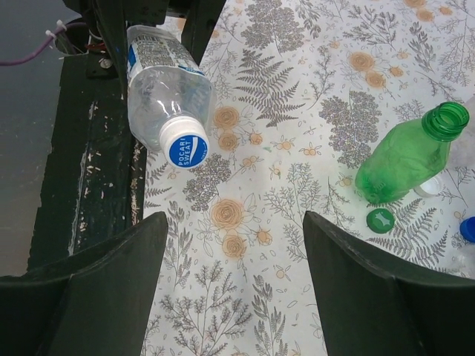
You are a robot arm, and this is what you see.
Query: How far must the jaws travel forward to reach the level of the white cap at x=183, y=141? Round it. Reply in plain English.
Result: Depth-wise, along the approach, the white cap at x=183, y=141 lies in front of the fingers by 5 cm.
Query: Which is nearer the gripper, the green cap at x=380, y=220 or the green bottle? Reply in plain English.
Result: Out of the green bottle and the green cap at x=380, y=220, the TCP is closer to the green bottle.
Query: I'm aiming for the white cap at x=183, y=141: left or right from here? Reply in plain English.
Result: With the gripper as reference, the white cap at x=183, y=141 sits to the left.
